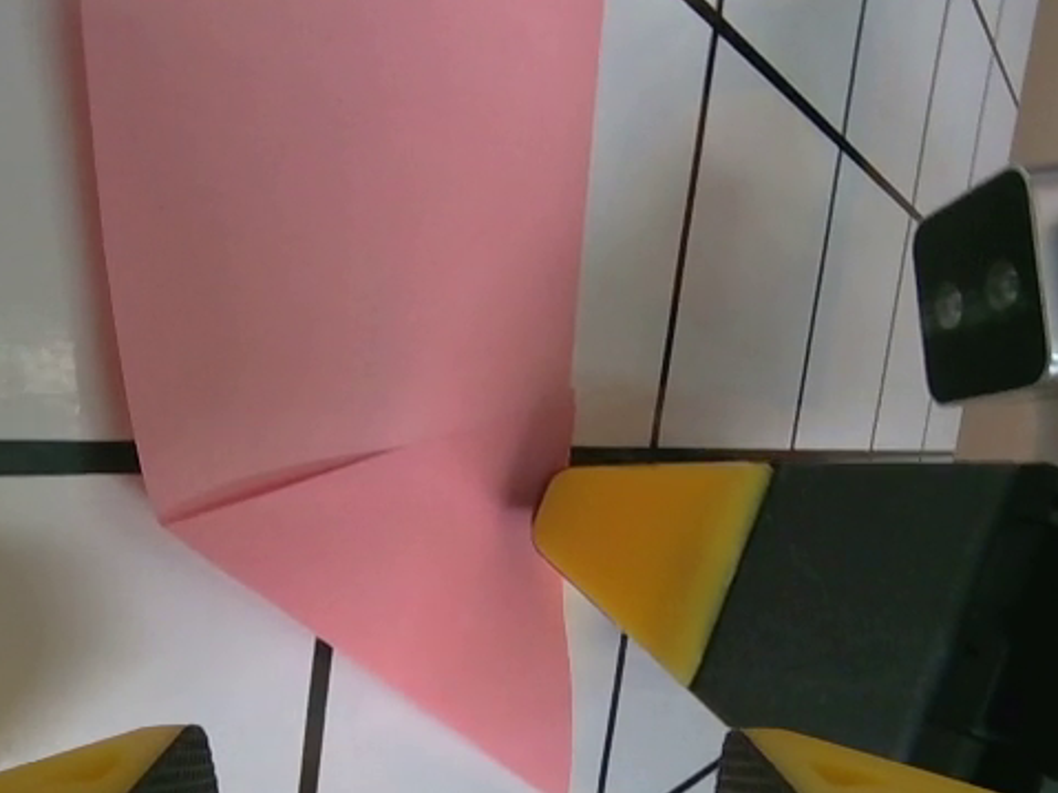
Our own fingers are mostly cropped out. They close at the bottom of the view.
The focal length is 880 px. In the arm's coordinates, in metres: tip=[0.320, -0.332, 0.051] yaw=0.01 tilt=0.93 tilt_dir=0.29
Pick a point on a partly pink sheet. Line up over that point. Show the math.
Partly pink sheet: pixel (341, 107)
Going straight down, the gripper lands at: (224, 657)
Offset right in the image ≈ 0.024 m
Offset up in the image ≈ 0.073 m
Image right, in the arm's axes = (cos(yaw), sin(yaw)) = (cos(0.01), sin(0.01)) = (1.000, 0.010)
Image up, in the arm's axes = (-sin(yaw), cos(yaw)) = (-0.010, 1.000)
Move = offset right * image right + offset up * image up = 0.024 * (1.000, 0.010) + 0.073 * (-0.010, 1.000) = (0.023, 0.073) m
New position = tip + move = (0.320, -0.332) + (0.023, 0.073) = (0.343, -0.259) m
Length of the move = sqrt(0.023^2 + 0.073^2) = 0.077 m
Already lined up (within 0.02 m)? 0.077 >= 0.02, so no
